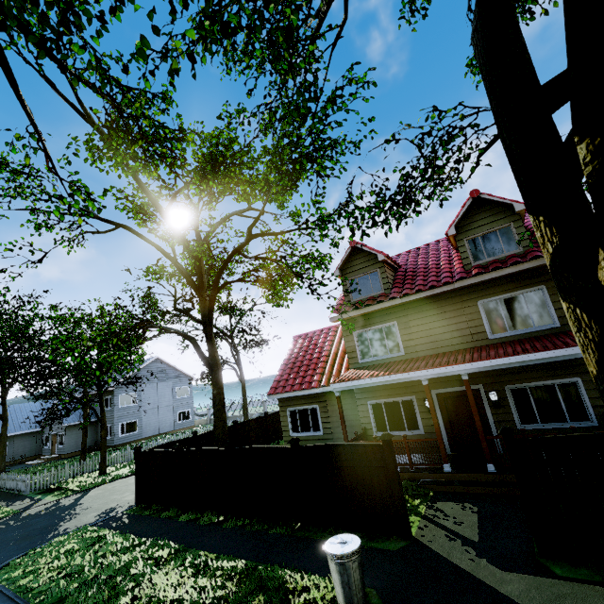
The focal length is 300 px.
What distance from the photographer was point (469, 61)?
8469 mm

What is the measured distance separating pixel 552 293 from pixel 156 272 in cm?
1960

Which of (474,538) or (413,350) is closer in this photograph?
(474,538)

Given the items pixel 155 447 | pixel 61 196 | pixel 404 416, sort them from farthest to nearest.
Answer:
pixel 155 447, pixel 404 416, pixel 61 196

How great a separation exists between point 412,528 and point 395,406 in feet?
17.1

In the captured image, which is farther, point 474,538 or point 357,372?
point 357,372

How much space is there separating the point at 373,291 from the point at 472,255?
4007 millimetres

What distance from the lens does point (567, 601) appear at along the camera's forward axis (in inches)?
181

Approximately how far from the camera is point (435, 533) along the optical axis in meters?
6.88

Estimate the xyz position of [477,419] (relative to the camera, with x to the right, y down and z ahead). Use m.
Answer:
(5.23, 3.51, 9.02)

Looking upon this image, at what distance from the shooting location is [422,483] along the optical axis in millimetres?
9164

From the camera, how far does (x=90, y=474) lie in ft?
66.9

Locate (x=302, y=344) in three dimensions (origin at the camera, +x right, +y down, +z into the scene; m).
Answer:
(0.03, 2.64, 18.56)

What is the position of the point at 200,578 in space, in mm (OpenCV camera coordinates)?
(-2268, 6170, 6750)

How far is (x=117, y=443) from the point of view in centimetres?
3203

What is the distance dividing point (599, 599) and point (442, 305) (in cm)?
836

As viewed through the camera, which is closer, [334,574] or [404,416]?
[334,574]

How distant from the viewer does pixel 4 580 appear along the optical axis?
27.6 feet

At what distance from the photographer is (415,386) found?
38.7ft

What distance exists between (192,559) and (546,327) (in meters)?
12.4

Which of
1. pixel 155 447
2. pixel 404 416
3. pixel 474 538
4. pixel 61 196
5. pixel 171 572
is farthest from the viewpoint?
pixel 155 447

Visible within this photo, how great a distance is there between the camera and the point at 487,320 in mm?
10766

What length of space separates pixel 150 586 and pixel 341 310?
1049 centimetres
